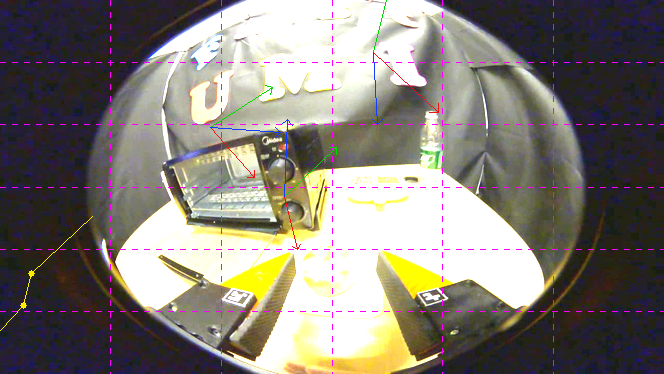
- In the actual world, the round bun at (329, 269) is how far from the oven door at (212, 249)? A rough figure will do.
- ~27 centimetres
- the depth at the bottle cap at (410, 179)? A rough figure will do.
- It's 47 centimetres away.
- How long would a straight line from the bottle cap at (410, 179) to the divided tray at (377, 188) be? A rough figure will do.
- It comes to 13 centimetres.
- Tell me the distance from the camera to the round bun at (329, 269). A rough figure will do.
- Depth: 17 centimetres.
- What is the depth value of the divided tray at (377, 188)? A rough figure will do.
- About 42 centimetres.
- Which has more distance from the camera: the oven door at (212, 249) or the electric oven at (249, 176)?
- The electric oven is farther.
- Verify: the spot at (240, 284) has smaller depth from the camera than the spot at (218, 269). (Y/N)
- Y
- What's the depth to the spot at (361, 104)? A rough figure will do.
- Its depth is about 57 centimetres.
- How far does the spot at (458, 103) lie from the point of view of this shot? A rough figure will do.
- Roughly 49 centimetres from the viewpoint.
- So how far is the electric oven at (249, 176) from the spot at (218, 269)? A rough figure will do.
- 36 centimetres
